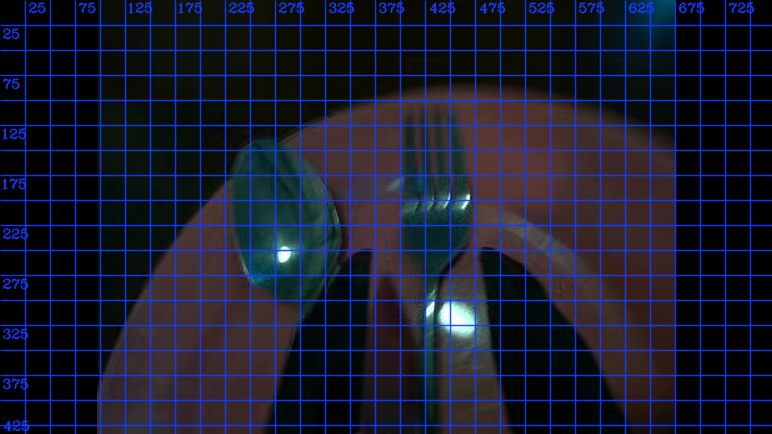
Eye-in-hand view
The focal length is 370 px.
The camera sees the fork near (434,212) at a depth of 12.2 cm.
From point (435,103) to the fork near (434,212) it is 4.2 cm.
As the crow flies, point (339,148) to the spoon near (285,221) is 3.7 cm.
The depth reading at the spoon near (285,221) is 12.2 cm.
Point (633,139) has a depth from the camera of 10.2 cm.
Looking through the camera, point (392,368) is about 10.7 cm away.
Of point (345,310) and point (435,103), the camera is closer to point (345,310).
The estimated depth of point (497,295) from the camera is 8.9 cm.
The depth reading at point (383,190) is 13.3 cm.
